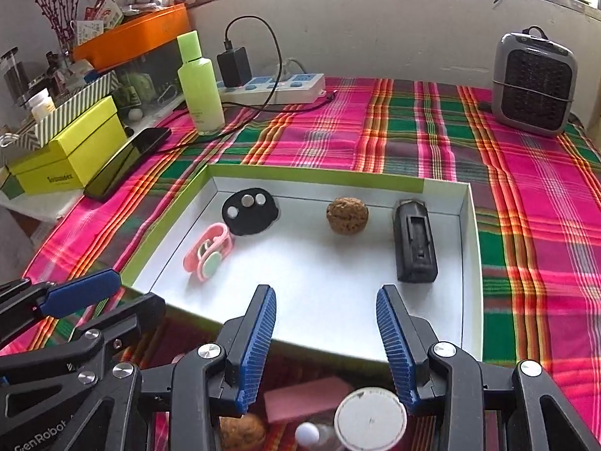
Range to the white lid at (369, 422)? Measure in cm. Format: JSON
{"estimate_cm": 11.4}

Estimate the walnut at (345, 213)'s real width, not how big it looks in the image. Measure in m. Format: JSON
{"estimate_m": 0.031}

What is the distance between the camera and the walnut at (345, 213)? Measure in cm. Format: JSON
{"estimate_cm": 22.0}

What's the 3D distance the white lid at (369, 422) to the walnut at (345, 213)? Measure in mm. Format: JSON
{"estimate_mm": 144}

